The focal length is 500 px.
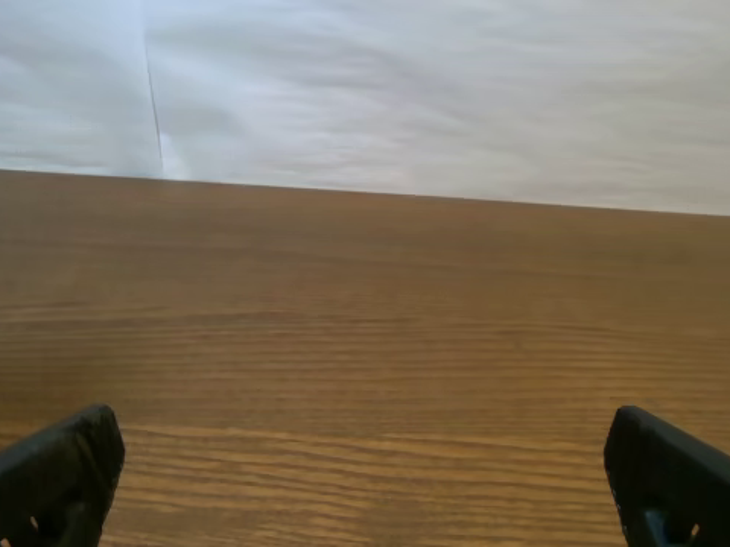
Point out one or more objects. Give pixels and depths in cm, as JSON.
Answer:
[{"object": "white wall", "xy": [490, 91], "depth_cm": 57.3}]

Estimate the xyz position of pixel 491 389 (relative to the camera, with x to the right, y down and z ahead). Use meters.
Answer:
(0.092, 0.085, 0.360)

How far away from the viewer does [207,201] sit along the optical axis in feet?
1.916

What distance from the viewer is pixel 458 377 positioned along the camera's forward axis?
0.368 metres

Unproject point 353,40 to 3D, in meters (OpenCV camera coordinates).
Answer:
(-0.012, -0.254, 0.542)

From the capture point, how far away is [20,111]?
580 millimetres

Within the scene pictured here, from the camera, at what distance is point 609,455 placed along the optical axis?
9.6 cm

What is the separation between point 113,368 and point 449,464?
23.8cm

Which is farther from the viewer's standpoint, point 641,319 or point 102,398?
point 641,319

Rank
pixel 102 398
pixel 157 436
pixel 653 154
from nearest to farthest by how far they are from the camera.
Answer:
pixel 157 436
pixel 102 398
pixel 653 154

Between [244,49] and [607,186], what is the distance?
473 millimetres

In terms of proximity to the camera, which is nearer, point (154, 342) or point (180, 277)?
point (154, 342)

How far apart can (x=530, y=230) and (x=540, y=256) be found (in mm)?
58

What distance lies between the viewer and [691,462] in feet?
0.244

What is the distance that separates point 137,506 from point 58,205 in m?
0.409

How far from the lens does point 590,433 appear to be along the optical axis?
0.333m

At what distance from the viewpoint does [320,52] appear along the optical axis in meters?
0.548

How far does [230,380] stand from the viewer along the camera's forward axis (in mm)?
347
